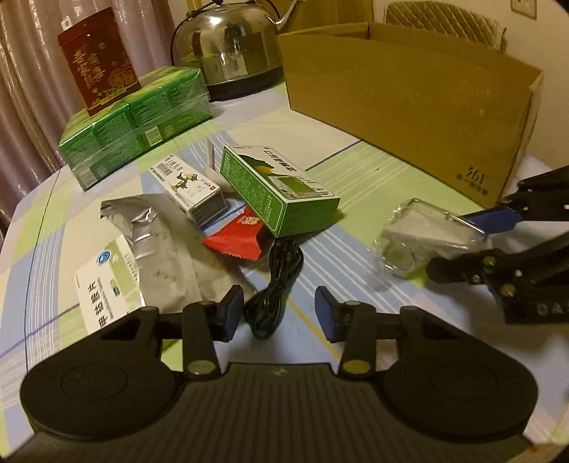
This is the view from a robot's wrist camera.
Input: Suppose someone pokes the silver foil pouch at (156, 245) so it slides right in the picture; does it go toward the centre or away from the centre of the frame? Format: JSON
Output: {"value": "toward the centre"}
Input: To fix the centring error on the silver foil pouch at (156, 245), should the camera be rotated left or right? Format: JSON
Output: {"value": "left"}
